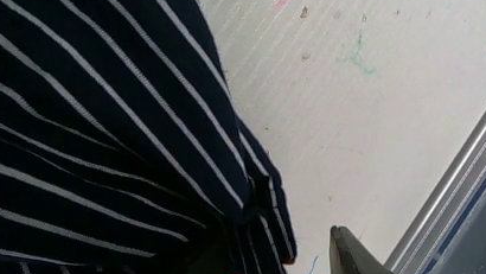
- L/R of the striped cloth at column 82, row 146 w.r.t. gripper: left
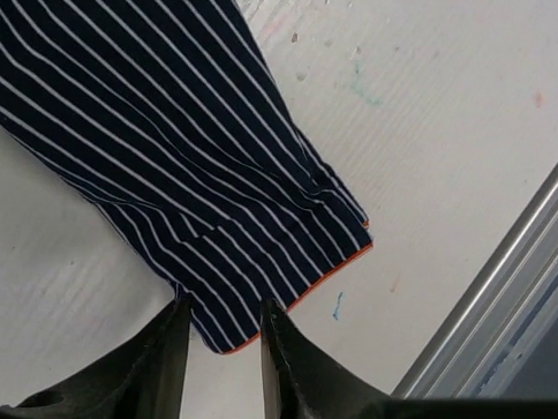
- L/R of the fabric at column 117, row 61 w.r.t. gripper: left
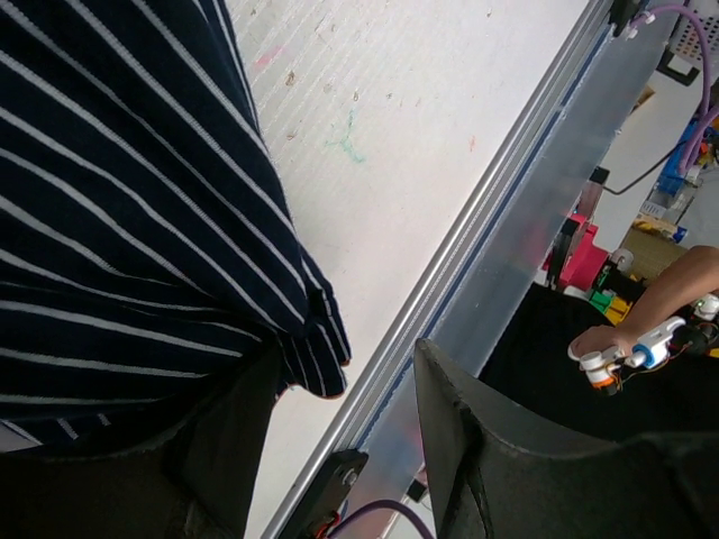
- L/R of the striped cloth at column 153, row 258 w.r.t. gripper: left
